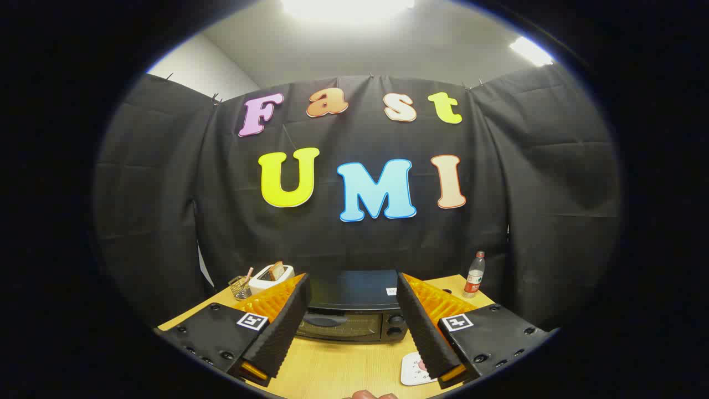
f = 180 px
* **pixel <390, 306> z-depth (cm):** 32.9
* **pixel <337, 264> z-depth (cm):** 77.1
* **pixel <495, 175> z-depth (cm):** 78.8
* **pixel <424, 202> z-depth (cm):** 80.6
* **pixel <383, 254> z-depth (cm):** 78.5
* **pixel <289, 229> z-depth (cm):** 76.6
